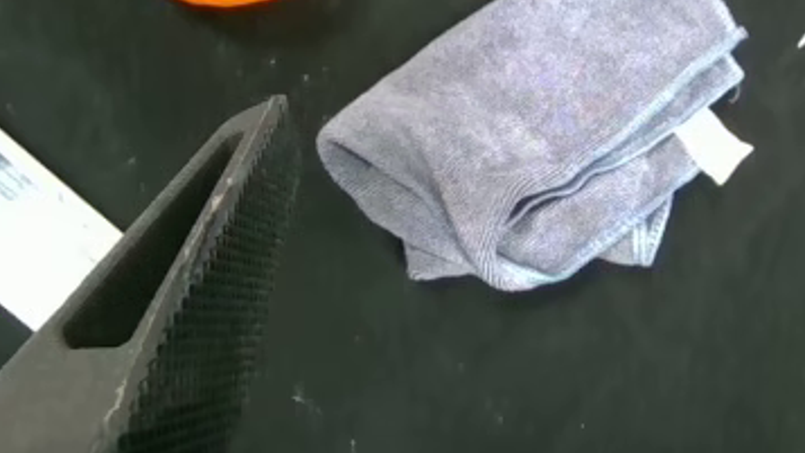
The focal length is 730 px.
I need the width of the towel at <544, 118>. Use millimetres. Just the number. -> 120
